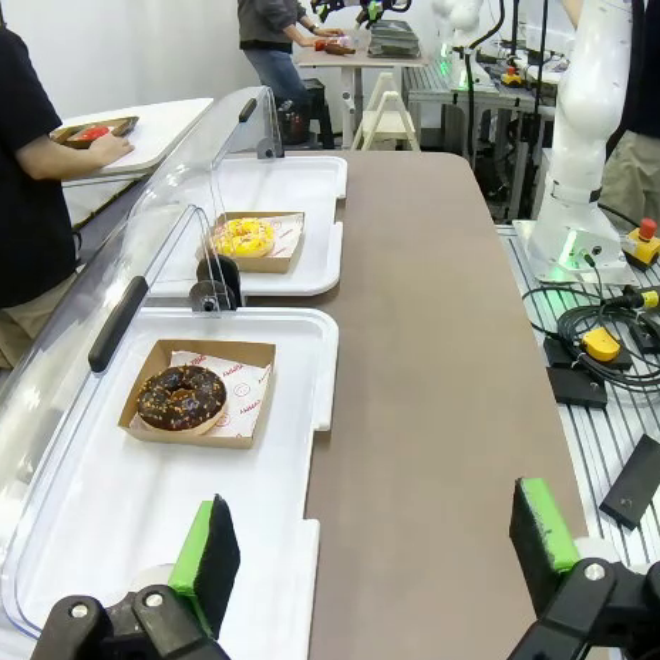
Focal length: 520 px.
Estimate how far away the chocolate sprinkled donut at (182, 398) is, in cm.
53.8
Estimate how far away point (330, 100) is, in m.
2.70
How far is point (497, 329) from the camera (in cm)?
62.1
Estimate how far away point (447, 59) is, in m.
2.23
